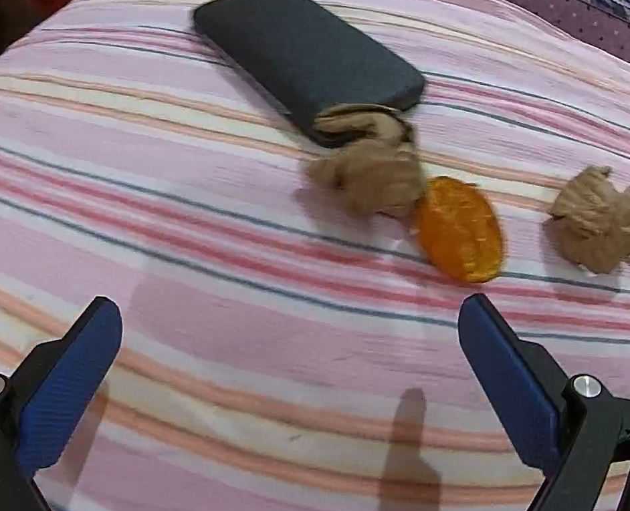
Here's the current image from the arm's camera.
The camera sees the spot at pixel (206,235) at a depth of 16.1 cm.
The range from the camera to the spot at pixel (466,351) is 11.3 cm.
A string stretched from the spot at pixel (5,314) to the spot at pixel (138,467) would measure 8.0 cm.
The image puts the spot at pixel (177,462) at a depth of 11.3 cm.
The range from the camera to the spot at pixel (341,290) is 15.4 cm.
